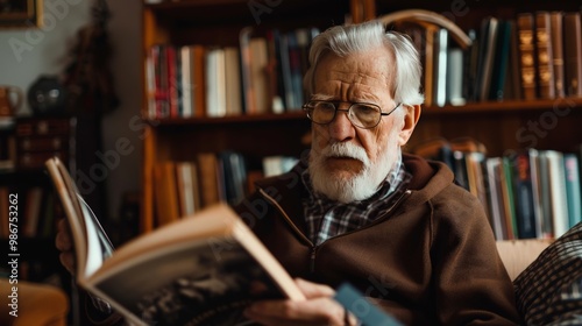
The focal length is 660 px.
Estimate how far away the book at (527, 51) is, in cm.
223.2
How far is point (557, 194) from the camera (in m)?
2.217
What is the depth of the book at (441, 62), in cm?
227.1
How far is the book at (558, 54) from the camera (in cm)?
221.5
